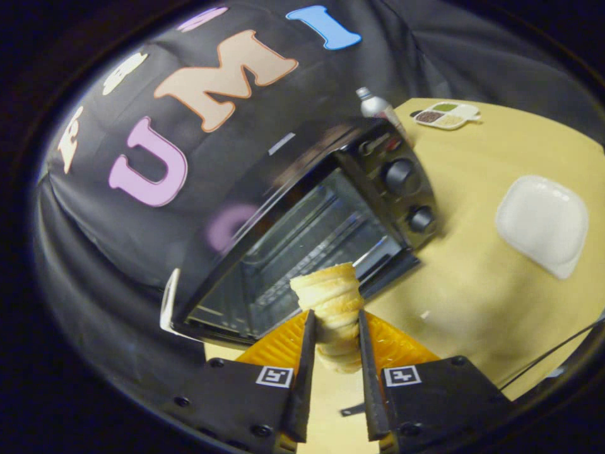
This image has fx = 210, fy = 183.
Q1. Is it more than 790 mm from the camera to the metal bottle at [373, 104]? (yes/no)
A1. no

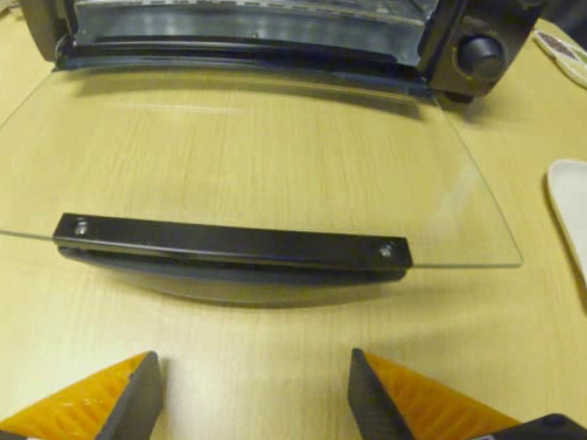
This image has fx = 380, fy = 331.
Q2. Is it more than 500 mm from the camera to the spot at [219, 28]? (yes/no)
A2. no

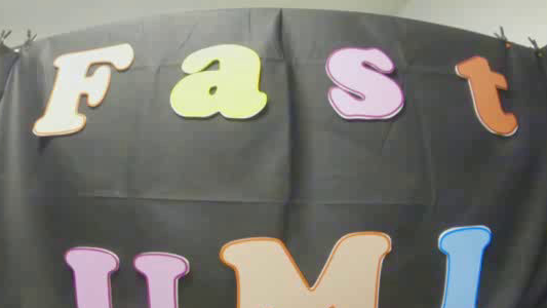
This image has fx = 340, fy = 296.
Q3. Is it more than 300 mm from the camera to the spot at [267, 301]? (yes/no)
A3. yes

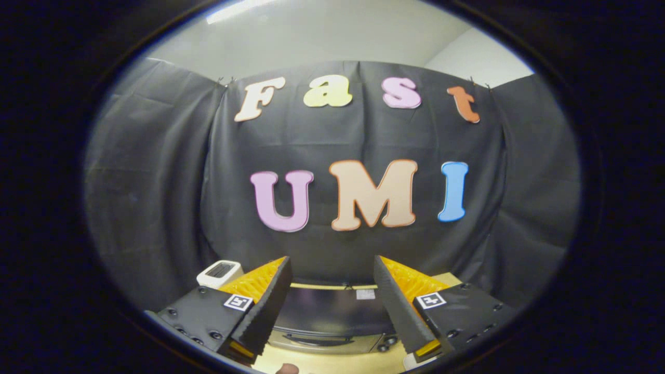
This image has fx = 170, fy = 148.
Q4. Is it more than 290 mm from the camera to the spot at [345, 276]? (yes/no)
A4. yes

